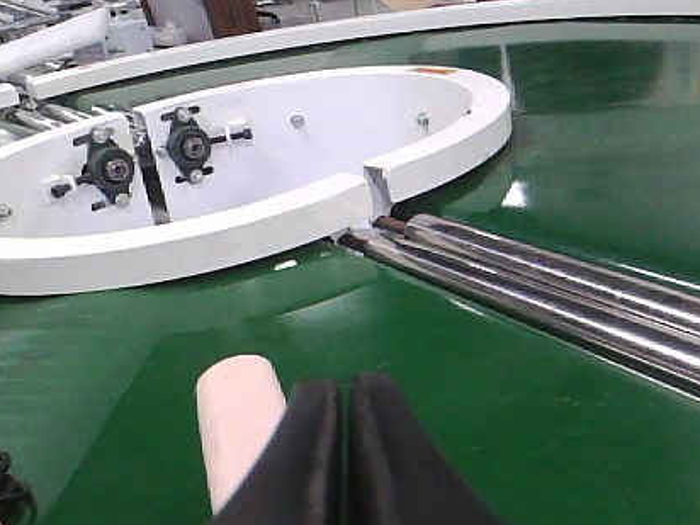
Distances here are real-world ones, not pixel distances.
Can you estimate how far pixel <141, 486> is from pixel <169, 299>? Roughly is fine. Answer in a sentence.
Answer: Measured in 3D, the distance from pixel <169, 299> to pixel <141, 486> is 0.22 meters.
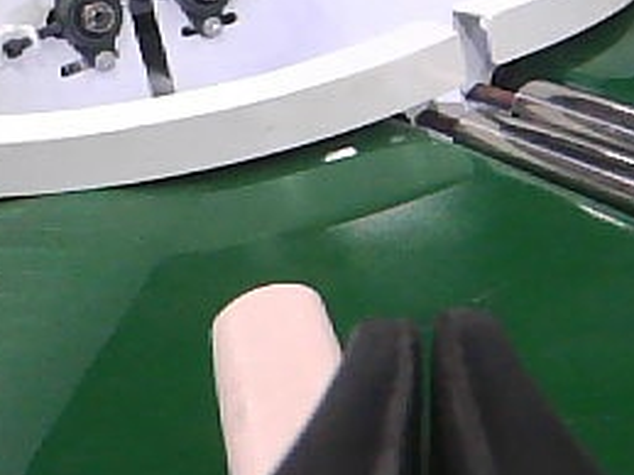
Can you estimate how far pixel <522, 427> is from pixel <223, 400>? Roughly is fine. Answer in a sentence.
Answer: Measured in 3D, the distance from pixel <223, 400> to pixel <522, 427> is 0.27 meters.
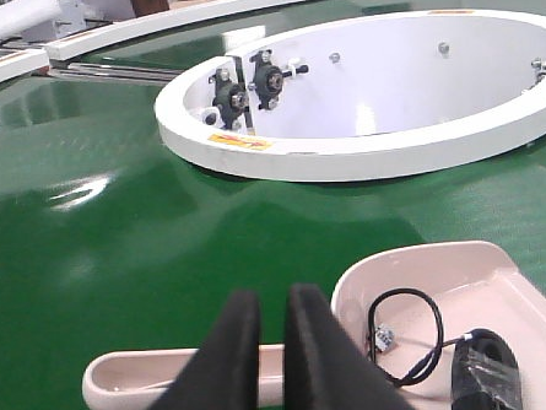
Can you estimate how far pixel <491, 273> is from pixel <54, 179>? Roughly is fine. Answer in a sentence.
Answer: Measured in 3D, the distance from pixel <54, 179> to pixel <491, 273> is 0.54 meters.
